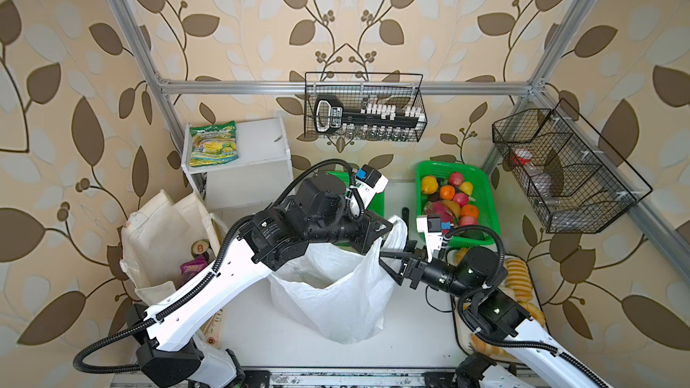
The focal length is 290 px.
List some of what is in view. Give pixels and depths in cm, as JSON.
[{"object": "orange fruit", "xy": [447, 192], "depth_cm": 110.6}, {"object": "yellow lemon", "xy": [429, 184], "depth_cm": 109.6}]
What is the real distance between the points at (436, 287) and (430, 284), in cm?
1.3
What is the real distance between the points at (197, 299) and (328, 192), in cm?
23.6
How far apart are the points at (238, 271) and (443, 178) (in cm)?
101.3
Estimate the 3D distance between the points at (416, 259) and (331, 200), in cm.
22.7
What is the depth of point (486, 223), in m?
1.01
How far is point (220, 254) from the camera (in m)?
0.41
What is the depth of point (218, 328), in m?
0.85
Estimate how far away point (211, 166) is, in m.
0.81
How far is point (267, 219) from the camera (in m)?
0.43
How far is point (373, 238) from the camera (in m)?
0.55
